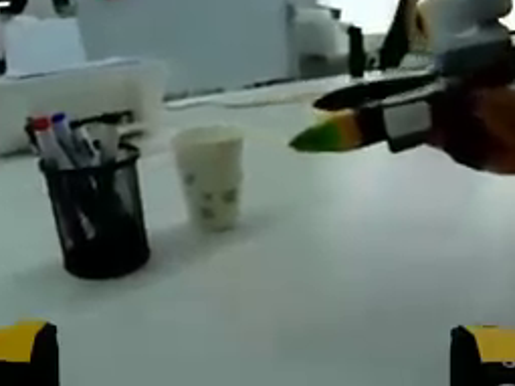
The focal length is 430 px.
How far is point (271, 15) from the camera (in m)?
1.62
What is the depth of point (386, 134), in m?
0.28
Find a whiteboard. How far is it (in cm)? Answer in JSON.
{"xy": [200, 9], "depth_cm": 140.9}
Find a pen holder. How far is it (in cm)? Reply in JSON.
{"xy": [97, 211], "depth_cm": 32.0}
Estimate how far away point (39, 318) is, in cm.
27.1
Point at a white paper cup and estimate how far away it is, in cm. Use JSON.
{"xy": [211, 152], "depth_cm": 38.8}
